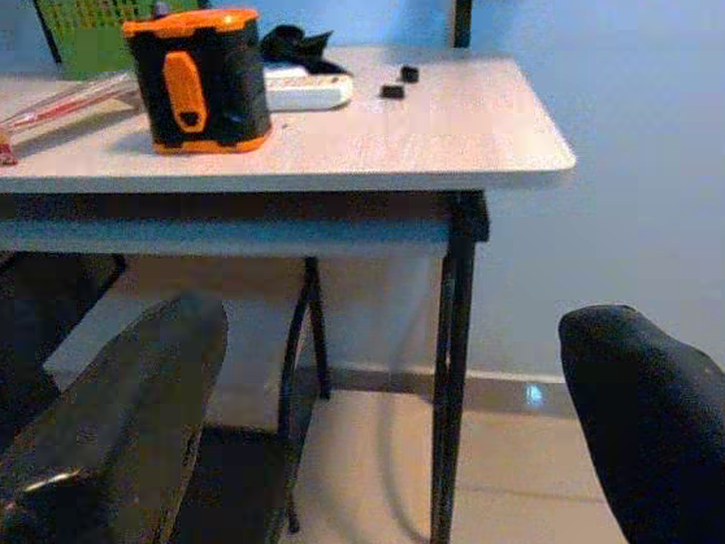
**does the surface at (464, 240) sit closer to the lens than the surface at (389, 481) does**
Yes.

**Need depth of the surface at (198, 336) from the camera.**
82mm.

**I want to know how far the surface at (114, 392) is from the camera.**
64mm.

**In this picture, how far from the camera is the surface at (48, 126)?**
474mm.

